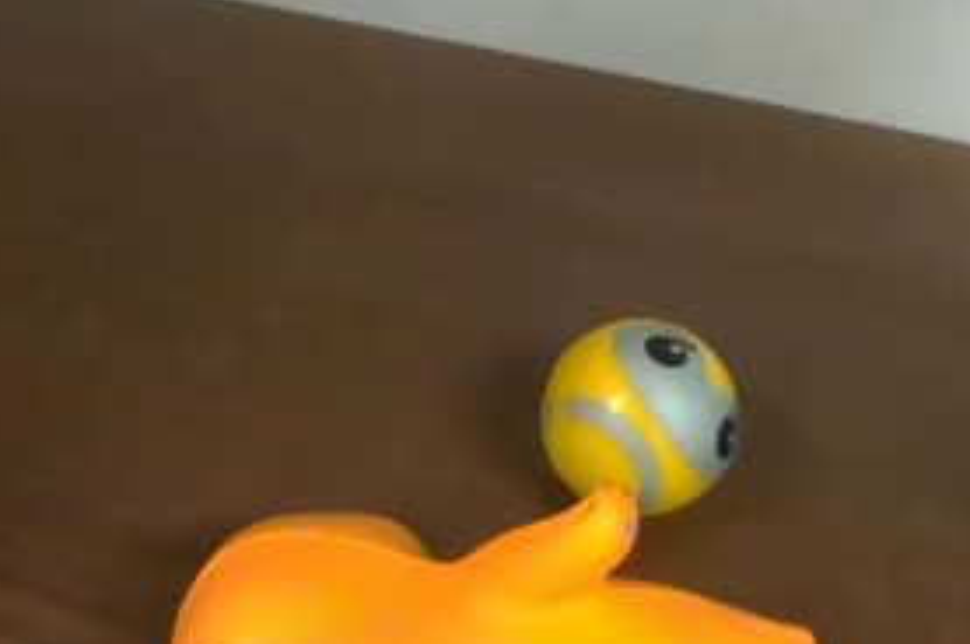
After flipping this image so left swaps with right, is the ball on the left or right?
Options: right | left
Answer: left
To put the ball at the image centre by turning the camera, should the camera turn right or left?
Options: right | left
Answer: right
